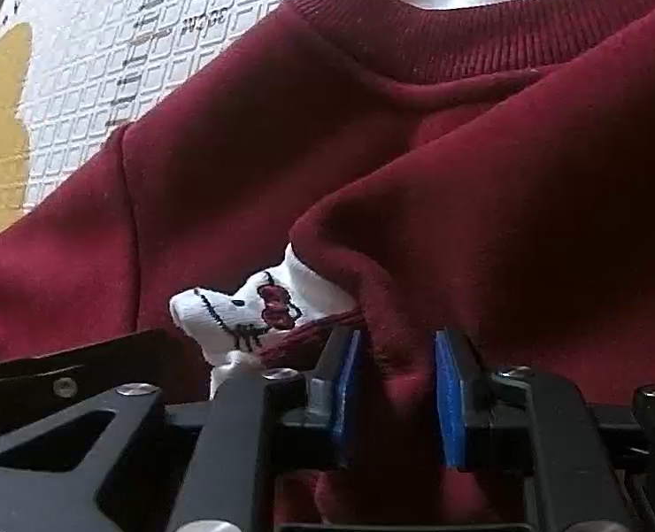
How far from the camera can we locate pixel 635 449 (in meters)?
0.08

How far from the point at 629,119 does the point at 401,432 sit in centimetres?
7.9

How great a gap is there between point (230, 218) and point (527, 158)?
101mm

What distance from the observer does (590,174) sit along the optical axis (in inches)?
5.02

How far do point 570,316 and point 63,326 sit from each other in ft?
0.64

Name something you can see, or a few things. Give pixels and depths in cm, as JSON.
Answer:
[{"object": "white cuff", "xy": [243, 316], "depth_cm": 16.0}]

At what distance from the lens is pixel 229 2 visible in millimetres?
268

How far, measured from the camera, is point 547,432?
0.08 m

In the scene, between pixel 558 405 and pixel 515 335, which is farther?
pixel 515 335

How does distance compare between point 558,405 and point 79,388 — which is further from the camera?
point 79,388

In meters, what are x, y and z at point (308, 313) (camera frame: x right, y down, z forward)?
(-0.005, 0.011, 0.160)

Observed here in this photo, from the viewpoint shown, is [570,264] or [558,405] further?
[570,264]

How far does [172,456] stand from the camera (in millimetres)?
86

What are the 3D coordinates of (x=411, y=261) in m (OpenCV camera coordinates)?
(0.019, -0.001, 0.149)

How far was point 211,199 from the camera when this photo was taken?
0.685 feet

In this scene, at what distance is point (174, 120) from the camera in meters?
0.21

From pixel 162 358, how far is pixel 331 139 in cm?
8.0

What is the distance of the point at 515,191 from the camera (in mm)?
137
